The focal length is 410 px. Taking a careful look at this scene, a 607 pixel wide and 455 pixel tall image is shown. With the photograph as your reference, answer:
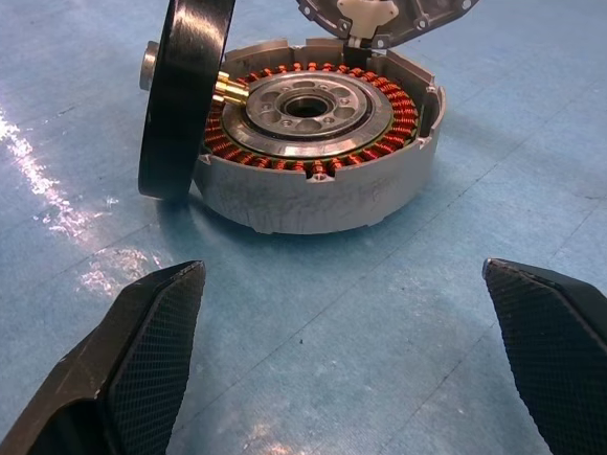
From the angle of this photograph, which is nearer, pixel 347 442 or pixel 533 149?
pixel 347 442

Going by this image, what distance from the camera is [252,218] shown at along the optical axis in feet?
0.42

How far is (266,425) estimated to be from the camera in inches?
4.02

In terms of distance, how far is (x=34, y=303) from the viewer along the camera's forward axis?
127mm

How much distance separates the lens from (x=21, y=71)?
0.790 ft

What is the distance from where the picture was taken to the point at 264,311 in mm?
124

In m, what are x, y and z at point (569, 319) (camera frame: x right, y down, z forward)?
(0.045, 0.016, 0.070)

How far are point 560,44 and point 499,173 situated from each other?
144 millimetres

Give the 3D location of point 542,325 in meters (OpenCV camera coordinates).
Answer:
(0.045, 0.019, 0.078)

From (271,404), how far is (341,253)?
0.178 feet

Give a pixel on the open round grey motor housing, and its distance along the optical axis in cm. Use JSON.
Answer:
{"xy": [319, 165], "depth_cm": 12.7}

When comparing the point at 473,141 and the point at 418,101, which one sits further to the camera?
the point at 473,141

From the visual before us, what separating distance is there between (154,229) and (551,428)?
0.13 meters

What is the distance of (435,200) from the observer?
0.16m

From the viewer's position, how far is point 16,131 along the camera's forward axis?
0.20 meters

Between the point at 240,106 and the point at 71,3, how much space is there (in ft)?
0.89

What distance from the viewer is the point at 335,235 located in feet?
0.48

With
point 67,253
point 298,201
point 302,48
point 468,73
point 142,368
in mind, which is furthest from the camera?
point 468,73
